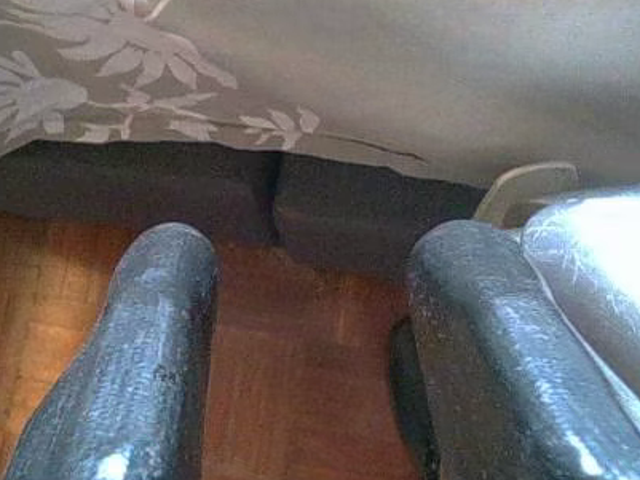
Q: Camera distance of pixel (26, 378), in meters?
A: 0.633 m
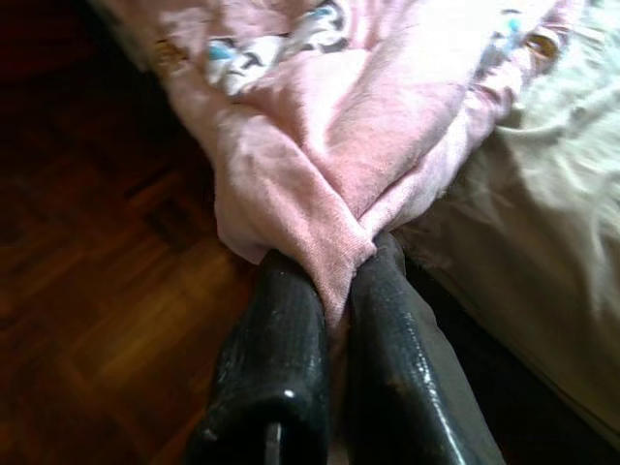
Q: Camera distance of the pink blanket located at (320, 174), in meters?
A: 0.078 m
